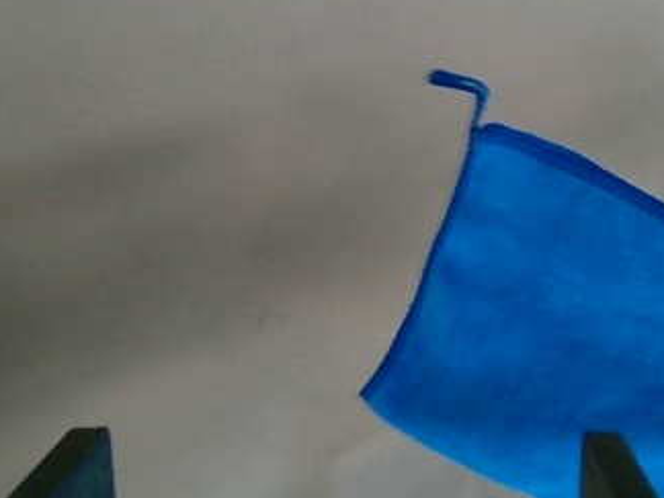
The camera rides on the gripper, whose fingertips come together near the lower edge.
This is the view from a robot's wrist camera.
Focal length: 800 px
Input: The towel at x=578, y=308: how far in front of the fingers, along the direction the hand points, in cm? Number only.
Output: 15.9
Input: Is the towel at x=578, y=308 on the left or right of the gripper as seen in the photo?
Output: right
